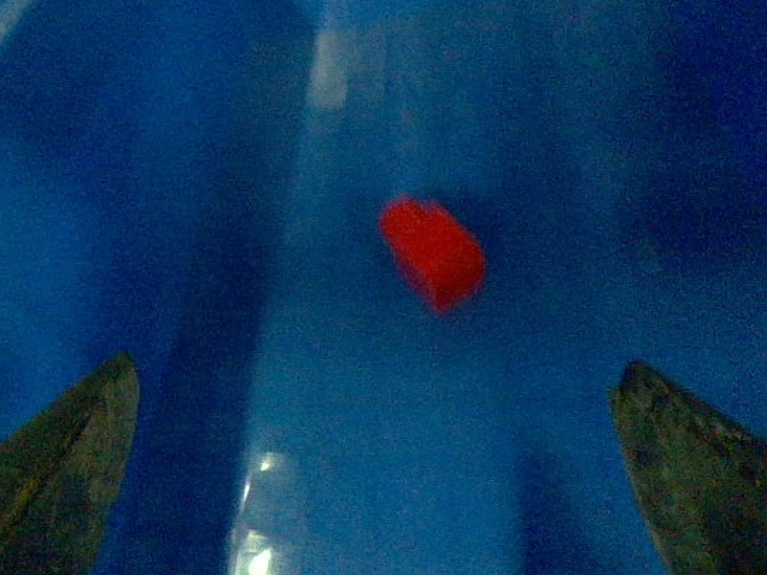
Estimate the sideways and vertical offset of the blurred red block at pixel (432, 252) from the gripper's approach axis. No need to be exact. You'd move 4cm to the right and 8cm down.
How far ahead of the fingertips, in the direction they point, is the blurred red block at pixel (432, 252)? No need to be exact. Looks like 17cm.
